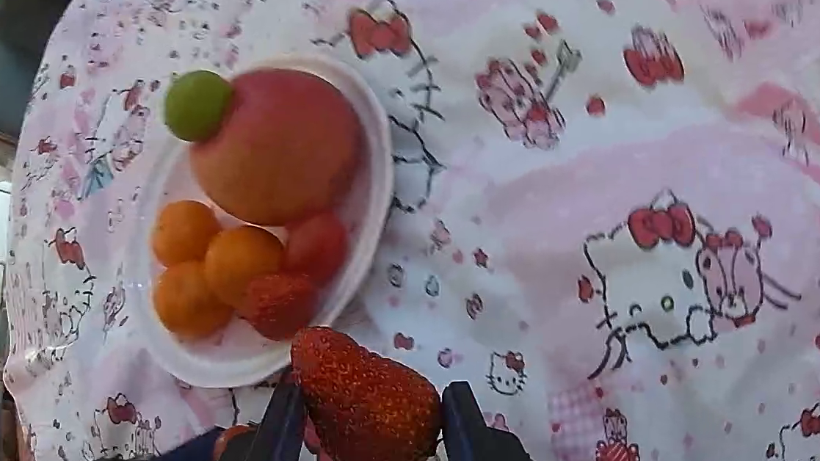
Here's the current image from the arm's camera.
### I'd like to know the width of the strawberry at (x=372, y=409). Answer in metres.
approximately 0.044 metres

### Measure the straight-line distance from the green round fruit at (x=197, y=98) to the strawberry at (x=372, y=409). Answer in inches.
approximately 5.8 inches

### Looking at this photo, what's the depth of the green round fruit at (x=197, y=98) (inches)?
approximately 6.9 inches

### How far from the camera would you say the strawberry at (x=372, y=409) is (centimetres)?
approximately 11.6 centimetres

